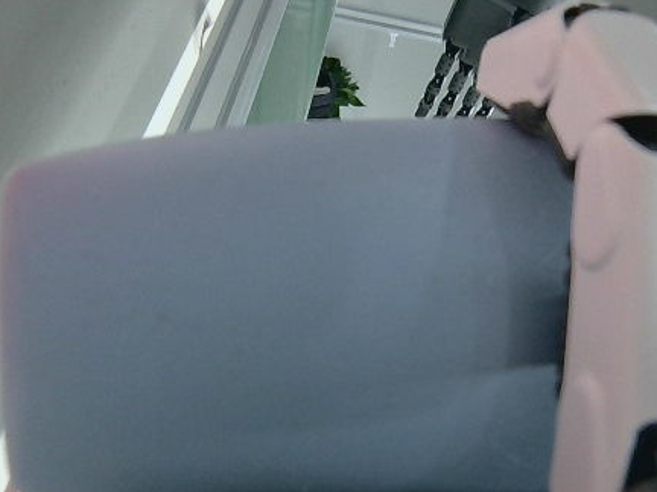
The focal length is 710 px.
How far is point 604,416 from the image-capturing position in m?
0.07

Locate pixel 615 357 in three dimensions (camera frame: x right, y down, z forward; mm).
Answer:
(31, 12, 73)

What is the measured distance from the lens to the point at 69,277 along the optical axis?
0.321 feet

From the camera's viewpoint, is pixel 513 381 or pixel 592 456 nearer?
pixel 592 456

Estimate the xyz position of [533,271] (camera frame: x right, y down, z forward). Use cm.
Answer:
(2.8, 0.3, 9.4)

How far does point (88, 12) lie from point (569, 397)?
687mm

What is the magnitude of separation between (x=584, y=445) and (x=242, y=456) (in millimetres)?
45

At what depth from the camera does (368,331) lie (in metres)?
0.09

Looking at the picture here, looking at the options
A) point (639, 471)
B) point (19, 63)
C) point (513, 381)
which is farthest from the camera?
point (19, 63)

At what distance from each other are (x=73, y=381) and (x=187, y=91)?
14.91 inches

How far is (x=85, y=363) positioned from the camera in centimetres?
9.6

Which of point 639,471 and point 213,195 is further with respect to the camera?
point 213,195

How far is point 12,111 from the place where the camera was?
565 mm

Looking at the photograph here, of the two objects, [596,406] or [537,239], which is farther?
[537,239]

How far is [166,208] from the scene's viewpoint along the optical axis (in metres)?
0.10

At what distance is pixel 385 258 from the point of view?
9.4 cm

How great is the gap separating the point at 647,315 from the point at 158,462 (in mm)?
66

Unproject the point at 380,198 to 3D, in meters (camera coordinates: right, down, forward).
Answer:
(0.007, -0.006, 0.096)

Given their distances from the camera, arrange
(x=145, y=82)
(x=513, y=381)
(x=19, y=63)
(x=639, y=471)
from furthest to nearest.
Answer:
(x=145, y=82) > (x=19, y=63) > (x=513, y=381) > (x=639, y=471)

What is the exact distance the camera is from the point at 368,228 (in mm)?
95

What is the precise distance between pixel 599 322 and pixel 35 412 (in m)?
0.07

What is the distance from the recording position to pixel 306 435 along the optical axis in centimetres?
9.4
